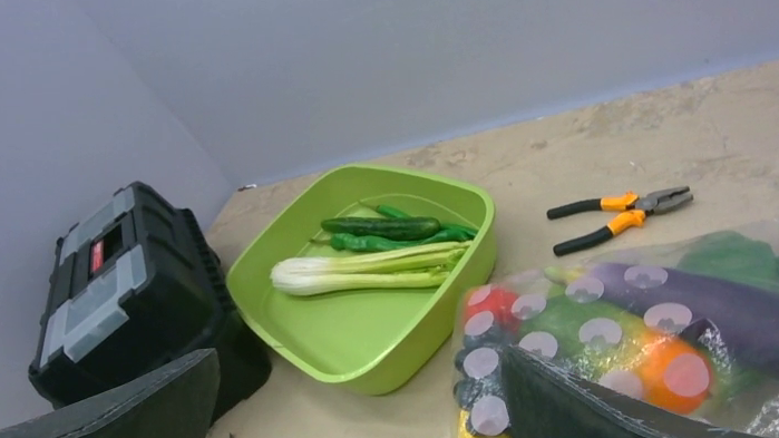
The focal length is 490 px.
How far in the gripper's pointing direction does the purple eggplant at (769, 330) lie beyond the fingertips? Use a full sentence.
The forward distance from the fingertips along the approach axis to the purple eggplant at (769, 330) is 8.5 centimetres.
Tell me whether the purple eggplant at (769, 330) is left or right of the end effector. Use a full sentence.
The lateral correction needed for the purple eggplant at (769, 330) is to the right.
